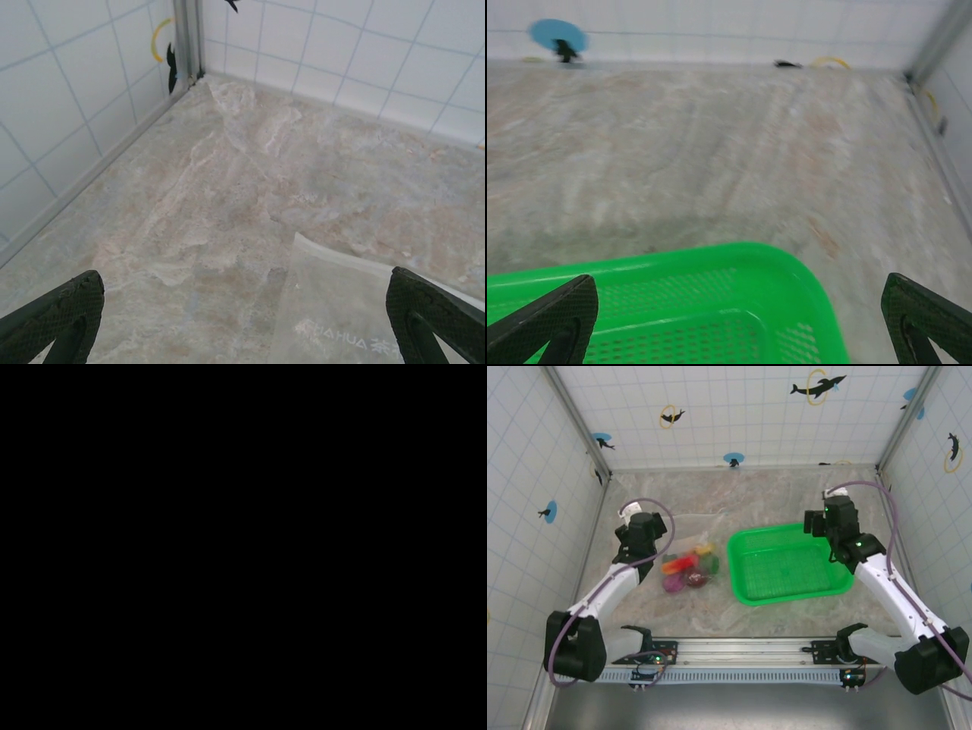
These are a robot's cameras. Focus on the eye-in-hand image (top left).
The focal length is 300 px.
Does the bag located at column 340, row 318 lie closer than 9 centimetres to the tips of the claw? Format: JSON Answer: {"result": false}
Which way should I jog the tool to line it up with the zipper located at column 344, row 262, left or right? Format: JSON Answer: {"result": "right"}
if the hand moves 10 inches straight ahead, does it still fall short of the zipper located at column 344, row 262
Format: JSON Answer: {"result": false}
